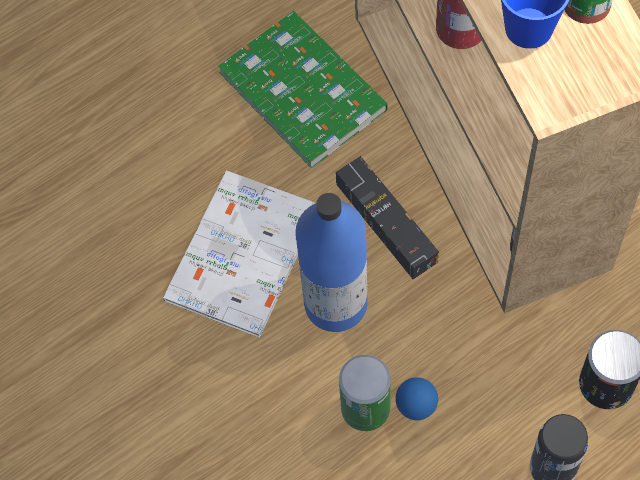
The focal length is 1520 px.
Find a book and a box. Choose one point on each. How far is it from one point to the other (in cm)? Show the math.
Book: pixel (239, 254), depth ≈ 212.2 cm
Box: pixel (387, 217), depth ≈ 210.7 cm
Offset in the image plane ≈ 21.3 cm
Depth offset = 212.2 − 210.7 = 1.5 cm
Distance = √(offset in the image plane² + depth offset²) = √(21.3² + 1.5²) = 21.4 cm
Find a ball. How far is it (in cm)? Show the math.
Pixel: (416, 398)
Edge pixels: (417, 377), (417, 419)
Span in the image = 419 − 377 = 42 px
True span ≈ 5.5 cm
Depth = focal length × true span ÷ span in the image = 1520 × 5.5 ÷ 42 = 199.0 cm
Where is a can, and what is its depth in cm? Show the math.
Pixel: (365, 392)
Edge pixels: (340, 393), (390, 393)
Span in the image = 390 − 340 = 50 px
True span ≈ 6.3 cm
Depth = focal length × true span ÷ span in the image = 1520 × 6.3 ÷ 50 = 191.5 cm
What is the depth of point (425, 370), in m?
2.054
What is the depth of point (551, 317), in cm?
208.0
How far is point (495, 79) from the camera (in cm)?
194.6
